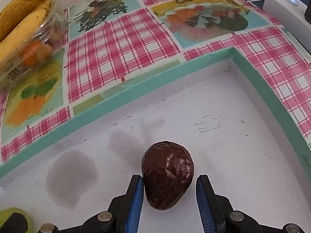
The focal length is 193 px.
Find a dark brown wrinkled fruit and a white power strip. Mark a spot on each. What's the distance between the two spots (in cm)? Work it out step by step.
Dark brown wrinkled fruit: pixel (167, 178), depth ≈ 10.9 cm
White power strip: pixel (303, 19), depth ≈ 15.3 cm
Difference across the image ≈ 22.3 cm
Depth difference = 15.3 - 10.9 = 4.4 cm
Straight-line distance = √(difference across the image² + depth difference²) = √(22.3² + 4.4²) = 22.7 cm
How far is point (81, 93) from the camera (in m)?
0.175
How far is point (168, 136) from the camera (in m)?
0.150
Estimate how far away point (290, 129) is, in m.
0.116
